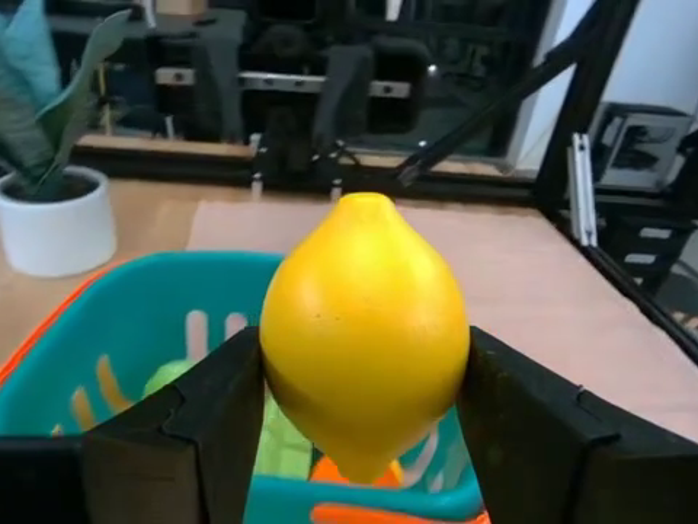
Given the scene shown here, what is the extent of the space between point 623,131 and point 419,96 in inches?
127.10

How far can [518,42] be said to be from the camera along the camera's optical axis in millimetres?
2884

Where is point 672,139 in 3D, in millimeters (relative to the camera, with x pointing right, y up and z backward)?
(1962, 747, -2978)

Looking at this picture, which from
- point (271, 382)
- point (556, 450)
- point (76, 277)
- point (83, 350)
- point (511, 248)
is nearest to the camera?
point (556, 450)

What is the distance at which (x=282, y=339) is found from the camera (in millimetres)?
93

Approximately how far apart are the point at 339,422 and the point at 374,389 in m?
0.011

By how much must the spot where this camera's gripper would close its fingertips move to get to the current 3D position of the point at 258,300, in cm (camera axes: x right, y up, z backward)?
(-6.3, -0.5, -19.6)

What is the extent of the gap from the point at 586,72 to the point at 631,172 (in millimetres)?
2941

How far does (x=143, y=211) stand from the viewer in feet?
1.760

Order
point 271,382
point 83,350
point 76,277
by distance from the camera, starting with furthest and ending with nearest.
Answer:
point 76,277 > point 83,350 > point 271,382

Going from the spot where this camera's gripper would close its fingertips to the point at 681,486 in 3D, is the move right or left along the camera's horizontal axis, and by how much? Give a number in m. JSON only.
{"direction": "right", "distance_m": 0.031}

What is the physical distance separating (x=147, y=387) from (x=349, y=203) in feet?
0.829

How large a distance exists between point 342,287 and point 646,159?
356.7 cm

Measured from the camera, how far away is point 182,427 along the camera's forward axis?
60 millimetres

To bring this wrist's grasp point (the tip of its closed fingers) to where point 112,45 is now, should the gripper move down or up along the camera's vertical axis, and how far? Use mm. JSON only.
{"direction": "up", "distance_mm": 191}

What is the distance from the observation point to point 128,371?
28.8 cm

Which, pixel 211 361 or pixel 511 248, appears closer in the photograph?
pixel 211 361

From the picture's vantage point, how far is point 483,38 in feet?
9.551

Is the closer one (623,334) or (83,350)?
(83,350)

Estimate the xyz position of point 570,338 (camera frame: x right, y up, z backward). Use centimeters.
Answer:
(20.1, -7.0, -43.9)

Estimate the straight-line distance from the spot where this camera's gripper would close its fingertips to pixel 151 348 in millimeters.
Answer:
230

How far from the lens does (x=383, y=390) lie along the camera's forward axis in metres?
0.089

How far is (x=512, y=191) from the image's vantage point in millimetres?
696

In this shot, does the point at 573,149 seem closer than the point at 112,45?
No

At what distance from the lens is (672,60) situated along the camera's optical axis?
2.837 m

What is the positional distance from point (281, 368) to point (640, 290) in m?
0.533

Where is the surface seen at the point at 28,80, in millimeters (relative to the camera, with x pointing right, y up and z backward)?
(-259, 146, -362)
